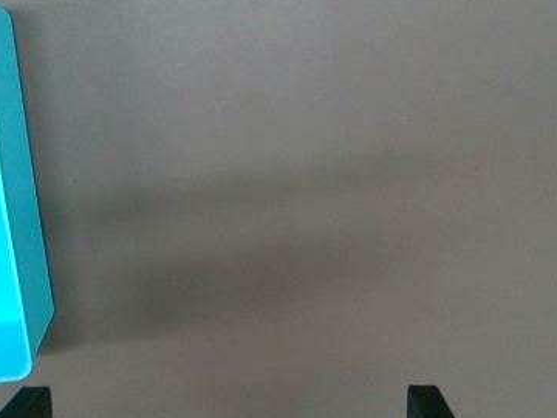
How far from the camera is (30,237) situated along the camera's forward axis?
1.748 feet

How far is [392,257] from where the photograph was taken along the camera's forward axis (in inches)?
24.21

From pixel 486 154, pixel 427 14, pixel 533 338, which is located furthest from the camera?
pixel 533 338

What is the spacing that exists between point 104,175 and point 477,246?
0.38 m

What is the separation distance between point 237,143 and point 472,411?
389 millimetres

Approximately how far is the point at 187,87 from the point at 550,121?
357 mm

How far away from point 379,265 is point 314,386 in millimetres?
147

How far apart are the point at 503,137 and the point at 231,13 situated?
0.959 ft

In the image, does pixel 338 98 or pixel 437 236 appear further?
pixel 437 236

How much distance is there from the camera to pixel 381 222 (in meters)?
0.60

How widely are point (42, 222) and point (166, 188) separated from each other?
12.4 cm

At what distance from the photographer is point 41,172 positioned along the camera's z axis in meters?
0.56

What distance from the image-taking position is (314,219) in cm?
59.8

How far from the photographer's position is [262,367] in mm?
633

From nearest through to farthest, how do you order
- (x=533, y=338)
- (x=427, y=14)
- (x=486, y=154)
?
(x=427, y=14) → (x=486, y=154) → (x=533, y=338)

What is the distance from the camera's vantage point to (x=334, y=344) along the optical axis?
63.4 centimetres

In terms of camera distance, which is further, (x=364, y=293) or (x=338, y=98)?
(x=364, y=293)

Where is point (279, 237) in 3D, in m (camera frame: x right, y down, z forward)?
(0.001, 0.028, 0.599)

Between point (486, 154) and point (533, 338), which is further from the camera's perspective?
point (533, 338)

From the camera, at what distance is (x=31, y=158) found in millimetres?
559

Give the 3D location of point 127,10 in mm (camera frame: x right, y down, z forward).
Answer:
(-138, -181, 533)

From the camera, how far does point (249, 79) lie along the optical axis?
55.8 centimetres

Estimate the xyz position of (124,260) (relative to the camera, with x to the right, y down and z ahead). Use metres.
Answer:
(-0.151, 0.050, 0.592)
